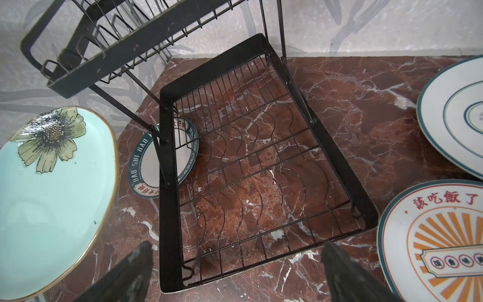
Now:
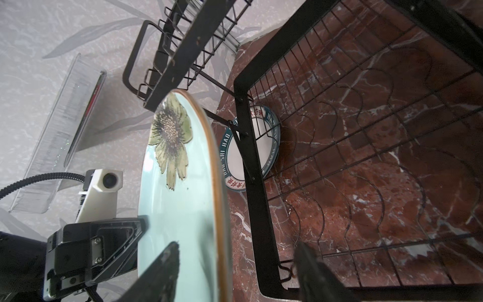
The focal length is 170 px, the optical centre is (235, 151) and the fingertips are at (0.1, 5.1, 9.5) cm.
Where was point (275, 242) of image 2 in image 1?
[182, 246]
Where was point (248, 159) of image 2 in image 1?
[165, 166]
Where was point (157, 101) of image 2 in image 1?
[72, 85]
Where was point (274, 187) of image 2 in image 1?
[187, 194]
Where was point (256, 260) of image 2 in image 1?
[160, 264]
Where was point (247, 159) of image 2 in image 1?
[164, 165]
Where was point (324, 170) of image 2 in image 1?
[229, 180]
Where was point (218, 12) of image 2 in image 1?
[160, 34]
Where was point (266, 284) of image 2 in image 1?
[167, 280]
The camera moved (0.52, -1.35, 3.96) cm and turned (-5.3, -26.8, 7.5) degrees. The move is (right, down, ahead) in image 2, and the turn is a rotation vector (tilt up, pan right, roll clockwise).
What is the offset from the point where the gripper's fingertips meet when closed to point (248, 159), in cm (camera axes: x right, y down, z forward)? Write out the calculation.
Match in image 1: (165, 166)
Lens distortion: small
With the camera's turn undone = (165, 166) rotated by (5.3, 26.8, -7.5) degrees = (249, 153)
Disparity in y = 153 - 159 = -6 px, too small to triangulate
Estimated depth: about 32.7 cm
Right of the camera: about 2.4 cm
Down from the camera: about 1.4 cm
From the fingertips = (right, down, depth) - fingertips = (2.4, 1.4, 32.7) - (0.1, 5.1, 9.5) = (2.3, -3.7, 23.2) cm
Would closing now pinch that exact spot? no
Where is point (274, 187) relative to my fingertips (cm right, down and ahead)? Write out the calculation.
Match in image 1: (187, 194)
Lens distortion: small
With the camera's turn undone = (187, 194) rotated by (5.3, 26.8, -7.5) degrees = (273, 177)
Disparity in y = 177 - 187 = -10 px
Pixels from centre = 177 - 151 = 26 px
Depth = (focal length * move down - pixels from centre * move ahead) / disparity = (170 * (-1.35) - 26 * 3.96) / (-10) = (-229.5 - 102.96) / (-10) = -332.46 / (-10) = 33.2 cm
Right of the camera: about 7.6 cm
Down from the camera: about 6.4 cm
From the fingertips = (right, down, depth) - fingertips = (7.6, 6.4, 33.2) - (0.1, 5.1, 9.5) = (7.5, 1.3, 23.7) cm
Would closing now pinch that exact spot? no
